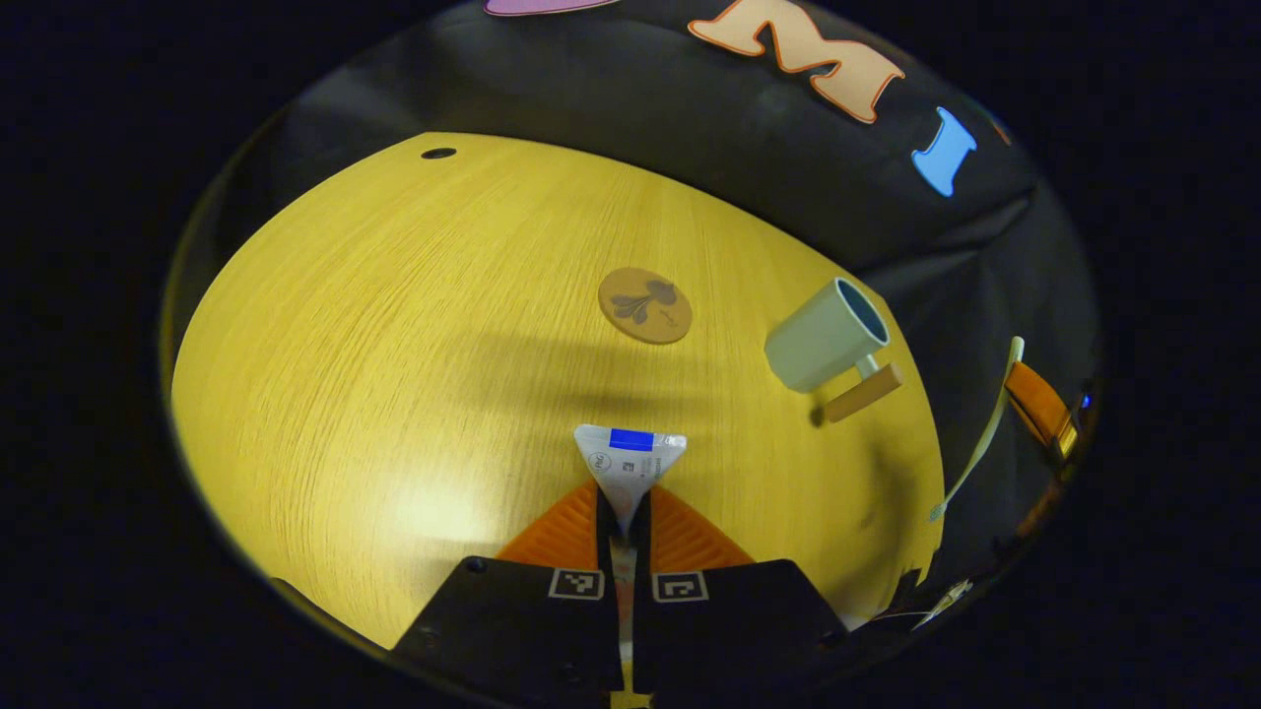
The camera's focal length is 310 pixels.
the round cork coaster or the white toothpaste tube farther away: The round cork coaster
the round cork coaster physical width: 0.09 metres
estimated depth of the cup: 0.22 metres
